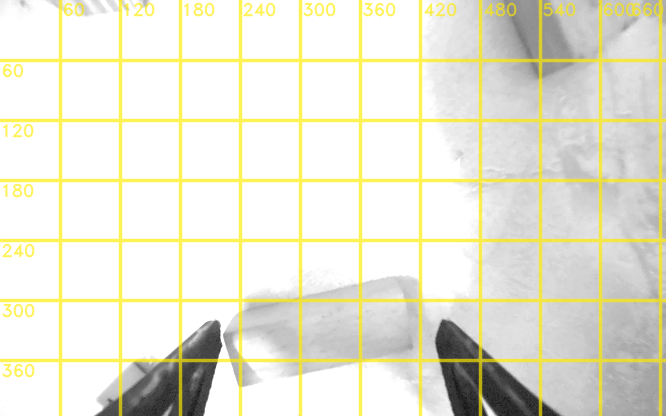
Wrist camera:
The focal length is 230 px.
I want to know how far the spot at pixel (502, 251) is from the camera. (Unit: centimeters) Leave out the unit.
10.6
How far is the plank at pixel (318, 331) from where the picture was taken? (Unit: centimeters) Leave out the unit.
9.7
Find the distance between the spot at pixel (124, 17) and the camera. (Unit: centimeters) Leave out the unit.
9.1
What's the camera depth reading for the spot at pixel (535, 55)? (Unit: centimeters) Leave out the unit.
9.1
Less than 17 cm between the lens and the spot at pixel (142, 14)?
yep
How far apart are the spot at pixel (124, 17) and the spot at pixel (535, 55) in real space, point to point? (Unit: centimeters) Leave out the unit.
16.1
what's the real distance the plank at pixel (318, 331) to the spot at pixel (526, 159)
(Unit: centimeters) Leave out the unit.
11.1
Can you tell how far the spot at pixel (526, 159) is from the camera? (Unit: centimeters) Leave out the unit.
10.1
